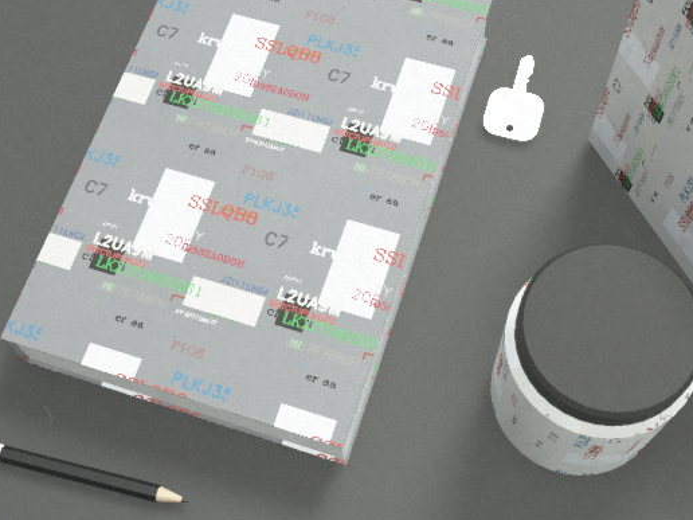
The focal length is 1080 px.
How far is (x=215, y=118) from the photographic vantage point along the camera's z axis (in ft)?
1.683

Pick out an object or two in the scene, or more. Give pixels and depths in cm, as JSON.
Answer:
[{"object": "key", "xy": [515, 109], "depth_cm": 54.4}, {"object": "book", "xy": [257, 192], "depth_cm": 49.7}, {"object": "pencil", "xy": [78, 473], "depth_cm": 48.0}, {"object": "jar", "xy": [596, 358], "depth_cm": 39.8}]

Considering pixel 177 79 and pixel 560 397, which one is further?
pixel 177 79

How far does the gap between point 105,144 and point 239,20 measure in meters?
0.091

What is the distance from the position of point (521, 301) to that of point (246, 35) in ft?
0.686

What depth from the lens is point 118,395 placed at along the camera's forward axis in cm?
50.0

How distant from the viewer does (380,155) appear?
1.646 ft

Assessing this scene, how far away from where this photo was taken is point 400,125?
0.507m

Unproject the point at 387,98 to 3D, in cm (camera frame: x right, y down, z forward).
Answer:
(1.9, -7.6, 51.3)

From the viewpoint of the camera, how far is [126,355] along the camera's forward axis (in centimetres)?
47.0

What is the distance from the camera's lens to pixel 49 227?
534 mm

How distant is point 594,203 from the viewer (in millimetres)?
526

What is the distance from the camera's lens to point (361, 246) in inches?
19.08

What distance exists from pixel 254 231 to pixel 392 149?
0.075 m

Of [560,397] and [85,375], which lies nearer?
[560,397]

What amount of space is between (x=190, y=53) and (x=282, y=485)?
0.212 meters

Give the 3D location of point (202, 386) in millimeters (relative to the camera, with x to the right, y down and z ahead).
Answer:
(-62, 54, 463)

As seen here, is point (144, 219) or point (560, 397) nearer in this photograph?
point (560, 397)
